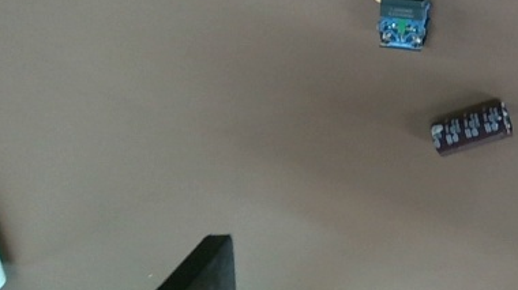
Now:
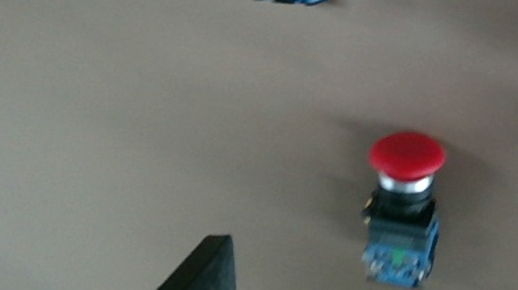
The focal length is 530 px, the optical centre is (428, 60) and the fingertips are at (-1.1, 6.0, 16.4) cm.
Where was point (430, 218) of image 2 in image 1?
out of view
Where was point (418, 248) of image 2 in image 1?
[417, 17]
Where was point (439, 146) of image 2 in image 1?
out of view
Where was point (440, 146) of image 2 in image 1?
out of view
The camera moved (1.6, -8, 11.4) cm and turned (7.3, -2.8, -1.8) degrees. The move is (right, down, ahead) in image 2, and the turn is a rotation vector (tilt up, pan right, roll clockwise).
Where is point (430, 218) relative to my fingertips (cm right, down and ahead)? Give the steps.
In image 1: out of view, so can't triangulate
Depth by eye ≈ 28.0 cm
Right of the camera = (x - centre x) · depth / focal length = (430 - 428) · 28.0 / 530 = 0.1 cm
Down from the camera = (y - centre y) · depth / focal length = (218 - 60) · 28.0 / 530 = 8.3 cm
From the fingertips = (right, down, depth) - fingertips = (0.1, 8.3, 28.0) - (-1.1, 6.0, 16.4) = (1.2, 2.3, 11.6) cm
Would the fingertips close on that exact spot? no
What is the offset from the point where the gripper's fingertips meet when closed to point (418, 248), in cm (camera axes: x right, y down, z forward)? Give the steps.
In image 1: (417, 17)
Lens distortion: small
With the camera's turn undone = (417, 17) rotated by (-7.3, 2.8, 1.8) degrees = (443, 85)
Shift in y = 85 - 248 = -163 px
Pixels from centre = 85 - 60 = 25 px
Depth = (focal length · move down - pixels from centre · move ahead) / shift = (530 · (-8) - 25 · 11.4) / (-163) = (-4240 - 285) / (-163) = -4525 / (-163) = 27.8 cm
Right of the camera = (x - centre x) · depth / focal length = (418 - 428) · 27.8 / 530 = -0.5 cm
Down from the camera = (y - centre y) · depth / focal length = (248 - 60) · 27.8 / 530 = 9.9 cm
From the fingertips = (right, down, depth) - fingertips = (-0.5, 9.9, 27.8) - (-1.1, 6.0, 16.4) = (0.6, 3.9, 11.4) cm
Would the fingertips close on that exact spot? no
